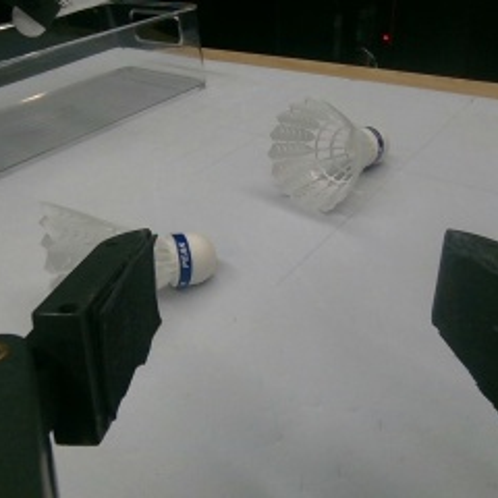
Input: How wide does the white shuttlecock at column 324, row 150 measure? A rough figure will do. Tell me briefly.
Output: About 60 millimeters, judging by the image.
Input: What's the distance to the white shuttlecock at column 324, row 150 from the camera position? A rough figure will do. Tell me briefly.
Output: About 267 millimeters from the camera.
